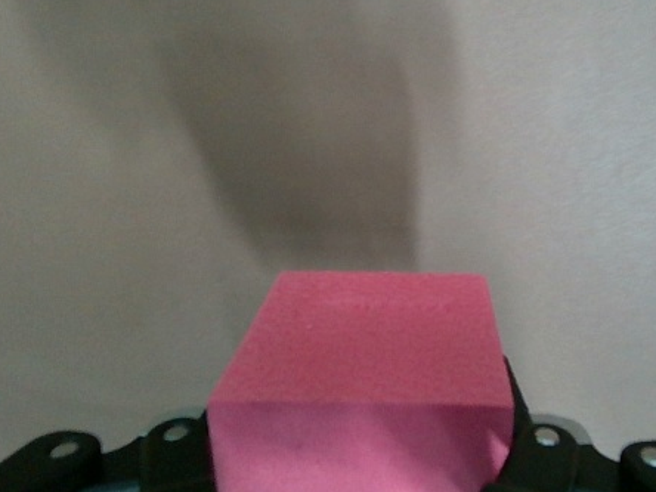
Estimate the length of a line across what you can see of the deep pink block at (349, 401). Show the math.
Physical size ~ 5.7 cm
Endpoints: (210, 401), (511, 401)
Size in the image = 511 - 210 = 301 px
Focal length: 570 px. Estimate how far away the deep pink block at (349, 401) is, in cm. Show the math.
Depth = focal length * physical size / size in the image = 570 * 5.7 / 301 = 10.8 cm
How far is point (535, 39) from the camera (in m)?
0.194
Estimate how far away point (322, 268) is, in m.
0.234
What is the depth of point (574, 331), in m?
0.236
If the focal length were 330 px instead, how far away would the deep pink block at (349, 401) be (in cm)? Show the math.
Depth = focal length * physical size / size in the image = 330 * 5.7 / 301 = 6.2 cm
